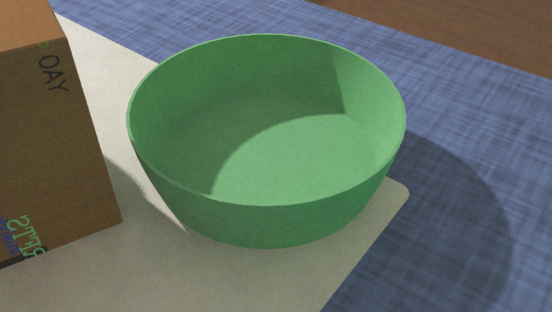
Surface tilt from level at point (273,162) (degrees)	0
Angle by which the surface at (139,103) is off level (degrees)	83
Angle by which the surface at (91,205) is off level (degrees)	90
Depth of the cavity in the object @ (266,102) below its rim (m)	0.039
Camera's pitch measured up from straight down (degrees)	47
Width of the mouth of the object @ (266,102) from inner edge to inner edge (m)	0.144
